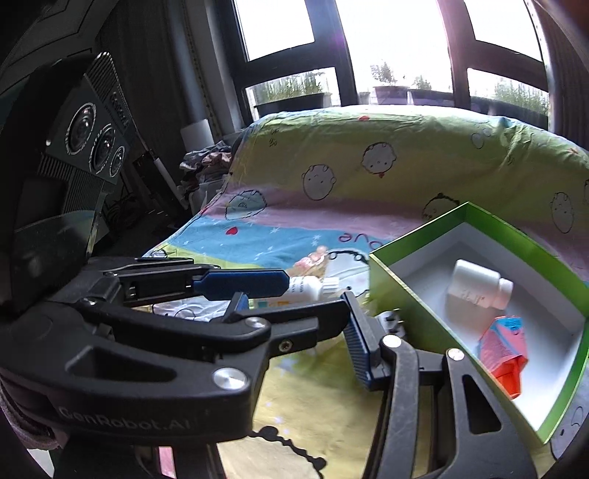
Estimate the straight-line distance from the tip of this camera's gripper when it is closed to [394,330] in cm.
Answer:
10.3

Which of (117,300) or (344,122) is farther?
(344,122)

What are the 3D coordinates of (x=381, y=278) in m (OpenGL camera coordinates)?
(0.088, -0.038, -0.219)

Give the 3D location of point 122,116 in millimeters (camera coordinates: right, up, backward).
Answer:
(-86, 61, -74)

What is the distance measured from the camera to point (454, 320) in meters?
0.204

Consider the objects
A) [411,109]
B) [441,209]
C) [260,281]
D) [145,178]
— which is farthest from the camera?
[145,178]

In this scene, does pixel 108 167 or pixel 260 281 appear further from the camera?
pixel 260 281

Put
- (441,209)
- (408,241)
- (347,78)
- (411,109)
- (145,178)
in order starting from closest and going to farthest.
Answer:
(408,241)
(441,209)
(411,109)
(347,78)
(145,178)

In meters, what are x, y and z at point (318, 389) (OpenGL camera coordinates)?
(0.023, -0.146, -0.187)

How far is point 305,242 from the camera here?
1.244ft

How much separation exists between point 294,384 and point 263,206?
40.9 centimetres

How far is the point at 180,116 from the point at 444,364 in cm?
150.6

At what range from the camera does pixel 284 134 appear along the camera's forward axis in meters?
0.533

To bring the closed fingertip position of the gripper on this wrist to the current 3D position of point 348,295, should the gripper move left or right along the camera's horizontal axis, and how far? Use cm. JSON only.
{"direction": "right", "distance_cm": 2.4}

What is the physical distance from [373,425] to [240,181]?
1.887ft

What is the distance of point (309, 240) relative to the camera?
382 mm

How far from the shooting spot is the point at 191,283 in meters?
0.117

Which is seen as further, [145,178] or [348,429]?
[145,178]

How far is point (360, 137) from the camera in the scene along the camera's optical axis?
43.7cm

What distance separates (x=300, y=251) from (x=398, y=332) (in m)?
0.219

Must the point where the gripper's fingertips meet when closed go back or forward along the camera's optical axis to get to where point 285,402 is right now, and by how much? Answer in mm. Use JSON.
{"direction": "forward", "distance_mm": 52}

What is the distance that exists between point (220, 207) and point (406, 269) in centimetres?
45.1

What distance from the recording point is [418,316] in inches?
6.75

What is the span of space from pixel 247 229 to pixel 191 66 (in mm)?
1257

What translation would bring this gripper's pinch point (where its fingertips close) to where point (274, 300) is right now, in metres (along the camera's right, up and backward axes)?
(-0.024, -0.029, -0.113)

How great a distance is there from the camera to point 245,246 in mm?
417

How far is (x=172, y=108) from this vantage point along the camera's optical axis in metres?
1.070
